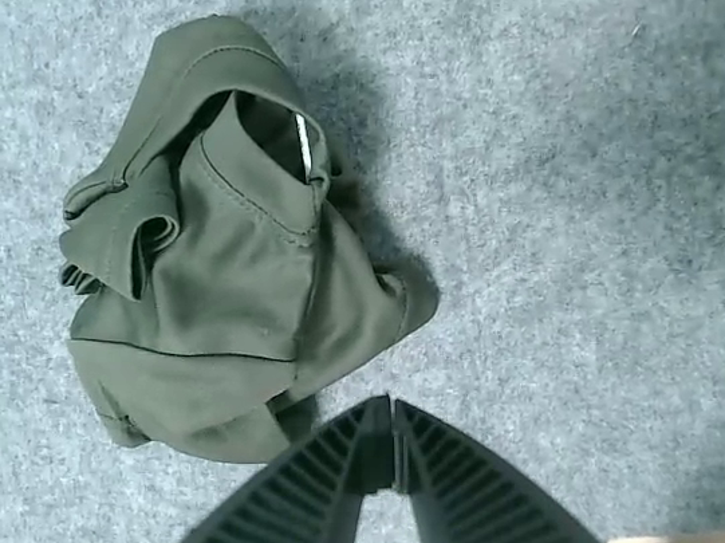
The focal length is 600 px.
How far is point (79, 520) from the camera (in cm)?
31.3
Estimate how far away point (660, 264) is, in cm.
23.0
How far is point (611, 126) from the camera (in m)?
0.229
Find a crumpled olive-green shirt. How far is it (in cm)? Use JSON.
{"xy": [221, 262], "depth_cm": 22.2}
